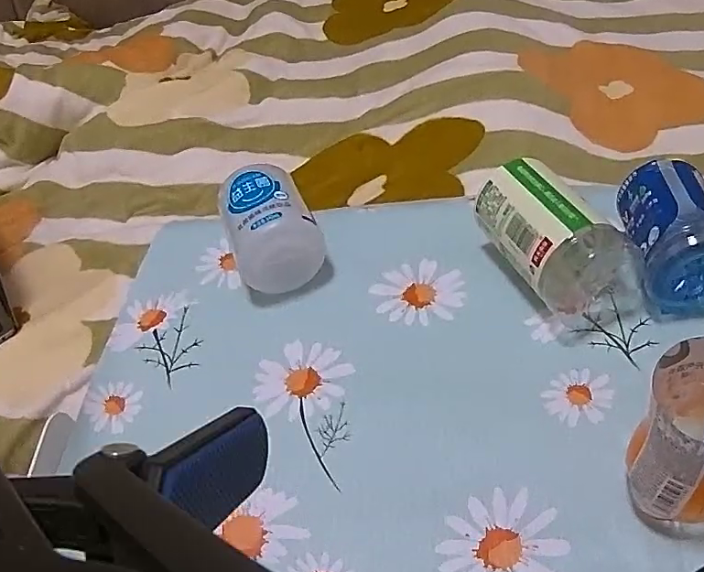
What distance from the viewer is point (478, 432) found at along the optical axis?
358mm

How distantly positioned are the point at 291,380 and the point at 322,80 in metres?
0.744

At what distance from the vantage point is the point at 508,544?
31.0 centimetres

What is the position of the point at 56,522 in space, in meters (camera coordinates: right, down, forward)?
(-0.046, 0.035, 0.093)

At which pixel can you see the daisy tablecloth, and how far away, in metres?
(409, 402), 0.381 metres

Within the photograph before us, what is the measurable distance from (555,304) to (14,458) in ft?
1.944

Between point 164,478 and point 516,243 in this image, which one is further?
point 516,243

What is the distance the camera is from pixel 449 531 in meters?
0.321

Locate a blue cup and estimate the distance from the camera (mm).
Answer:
(679, 237), 355 mm

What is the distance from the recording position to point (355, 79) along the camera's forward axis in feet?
3.374

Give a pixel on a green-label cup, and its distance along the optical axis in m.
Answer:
(551, 232), 0.373 m

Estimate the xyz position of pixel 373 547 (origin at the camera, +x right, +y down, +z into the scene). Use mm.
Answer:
(7, 130, 323)

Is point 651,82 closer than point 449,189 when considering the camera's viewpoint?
No

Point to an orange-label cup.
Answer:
[693,438]

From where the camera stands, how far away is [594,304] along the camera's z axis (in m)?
0.403

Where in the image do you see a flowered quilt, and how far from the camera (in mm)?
(409,63), 999 mm

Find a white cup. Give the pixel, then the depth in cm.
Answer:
(272, 232), 42.4 cm

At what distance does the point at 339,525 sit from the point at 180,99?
0.842 meters

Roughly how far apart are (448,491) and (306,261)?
180mm

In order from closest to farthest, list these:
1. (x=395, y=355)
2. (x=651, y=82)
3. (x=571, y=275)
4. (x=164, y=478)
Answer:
(x=164, y=478) < (x=571, y=275) < (x=395, y=355) < (x=651, y=82)

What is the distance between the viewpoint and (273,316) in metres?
0.447

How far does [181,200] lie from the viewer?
888mm

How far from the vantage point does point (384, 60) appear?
1040mm
